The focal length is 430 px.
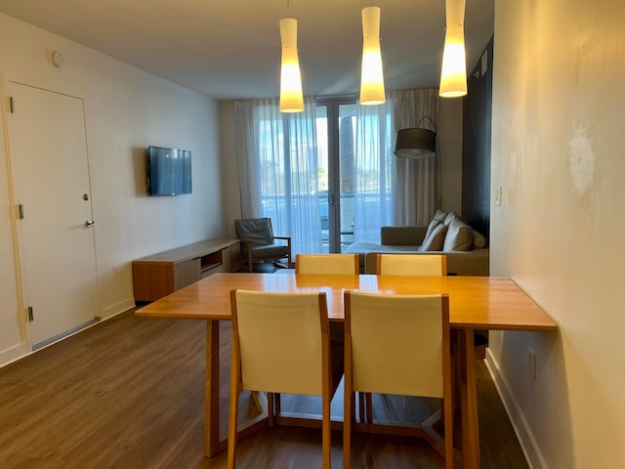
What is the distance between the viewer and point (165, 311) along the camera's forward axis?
6.36ft

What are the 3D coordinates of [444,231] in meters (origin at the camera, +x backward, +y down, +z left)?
(-4.41, -0.03, -1.35)

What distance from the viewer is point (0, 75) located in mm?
3184

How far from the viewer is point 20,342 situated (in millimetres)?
3330

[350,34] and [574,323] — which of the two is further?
[350,34]

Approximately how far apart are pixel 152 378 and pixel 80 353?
88 centimetres

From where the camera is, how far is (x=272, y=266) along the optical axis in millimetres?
6668

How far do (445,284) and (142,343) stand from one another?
2.59 meters

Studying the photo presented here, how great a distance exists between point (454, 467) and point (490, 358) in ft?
3.74

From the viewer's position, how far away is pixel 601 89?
126 cm

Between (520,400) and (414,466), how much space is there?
68 cm

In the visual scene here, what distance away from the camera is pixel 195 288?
7.65 feet

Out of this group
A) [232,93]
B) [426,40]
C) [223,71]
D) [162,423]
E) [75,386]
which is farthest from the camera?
[232,93]

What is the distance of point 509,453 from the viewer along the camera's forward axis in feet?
6.65

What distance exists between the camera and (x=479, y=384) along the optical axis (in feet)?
8.90

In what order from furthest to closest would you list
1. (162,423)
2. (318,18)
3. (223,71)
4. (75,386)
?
(223,71)
(318,18)
(75,386)
(162,423)

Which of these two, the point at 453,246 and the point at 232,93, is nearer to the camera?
the point at 453,246

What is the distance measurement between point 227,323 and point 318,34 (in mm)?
2764

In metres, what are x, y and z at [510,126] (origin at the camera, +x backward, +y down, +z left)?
(-2.43, -0.61, -1.11)

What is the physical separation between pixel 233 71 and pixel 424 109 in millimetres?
2729

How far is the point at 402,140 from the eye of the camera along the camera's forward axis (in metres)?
5.25

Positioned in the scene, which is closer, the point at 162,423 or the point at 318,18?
the point at 162,423

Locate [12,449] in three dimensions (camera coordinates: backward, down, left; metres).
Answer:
(-2.15, 1.07, 1.49)
